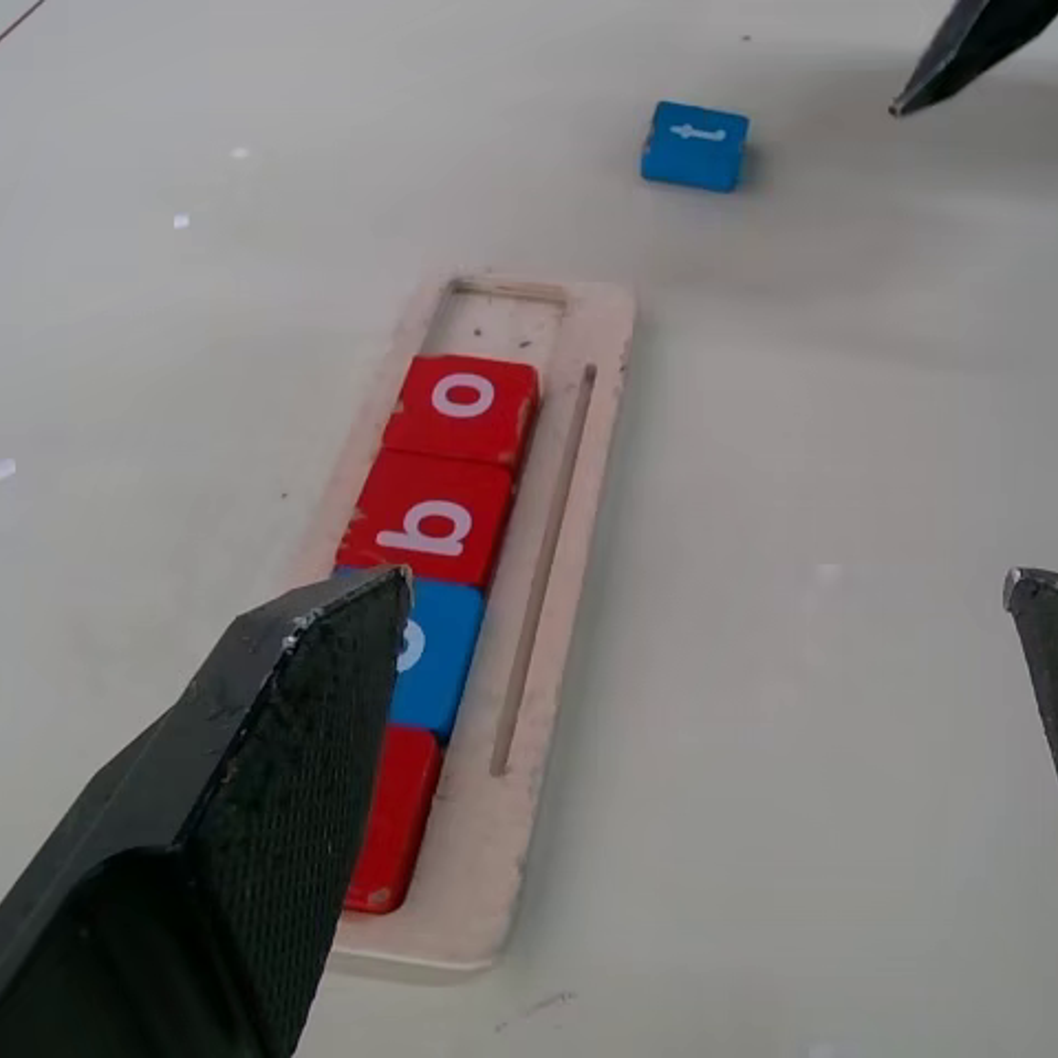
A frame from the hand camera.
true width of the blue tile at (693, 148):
2.9cm
